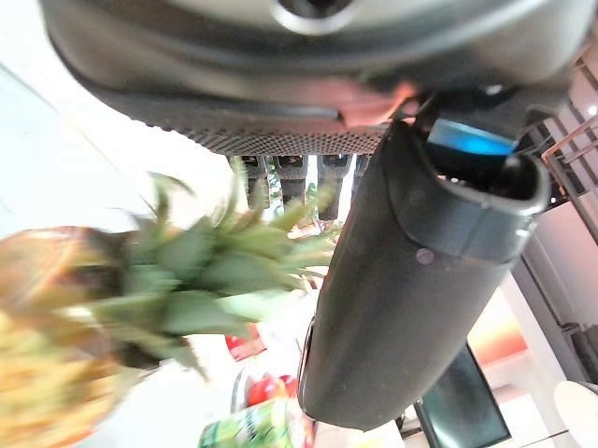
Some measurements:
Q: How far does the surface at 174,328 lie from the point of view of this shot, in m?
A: 0.087 m
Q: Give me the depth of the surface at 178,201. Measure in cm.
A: 9.6 cm
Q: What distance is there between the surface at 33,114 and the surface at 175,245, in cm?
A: 31.7 cm
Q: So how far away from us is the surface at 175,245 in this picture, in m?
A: 0.089 m
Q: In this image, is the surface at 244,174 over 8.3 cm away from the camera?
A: Yep
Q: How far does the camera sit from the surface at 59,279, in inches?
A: 3.0 in
